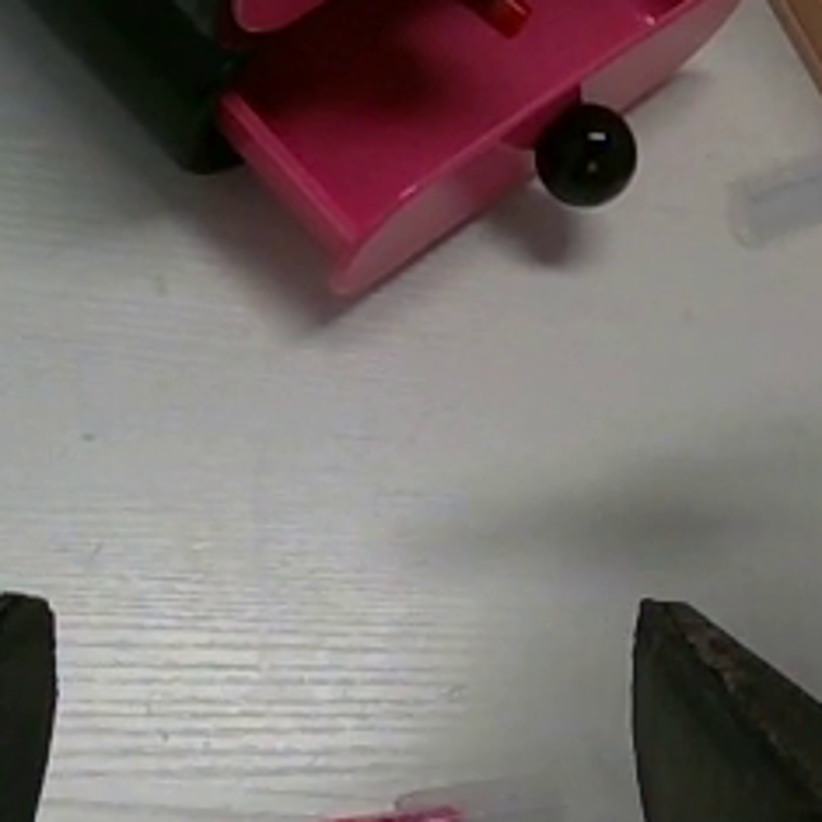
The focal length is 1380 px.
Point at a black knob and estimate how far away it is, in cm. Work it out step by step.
Location: (589, 148)
Endpoints: (554, 192), (625, 120)
Span in the image = sqrt((625 - 554)**2 + (192 - 120)**2) = 101 px
Physical span ~ 2.9 cm
Depth = focal length * physical span / span in the image = 1380 * 2.9 / 101 = 39.6 cm
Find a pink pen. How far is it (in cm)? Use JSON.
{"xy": [477, 813], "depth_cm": 36.4}
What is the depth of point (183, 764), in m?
0.355
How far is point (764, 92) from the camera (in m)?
0.481
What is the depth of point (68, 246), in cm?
40.0
